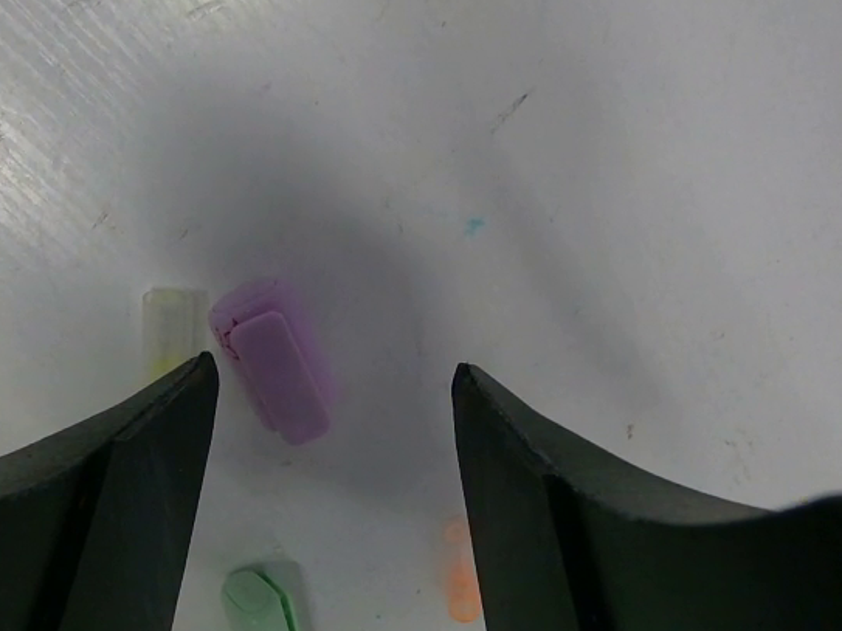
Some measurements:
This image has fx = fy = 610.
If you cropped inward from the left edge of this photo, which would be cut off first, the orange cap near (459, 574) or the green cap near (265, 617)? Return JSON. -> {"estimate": "the green cap"}
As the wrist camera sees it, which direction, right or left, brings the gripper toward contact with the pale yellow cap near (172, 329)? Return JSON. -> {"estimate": "left"}
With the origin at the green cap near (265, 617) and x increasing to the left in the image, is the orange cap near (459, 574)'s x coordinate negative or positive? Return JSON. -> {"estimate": "negative"}
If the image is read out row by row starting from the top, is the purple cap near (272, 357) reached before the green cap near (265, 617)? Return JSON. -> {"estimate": "yes"}
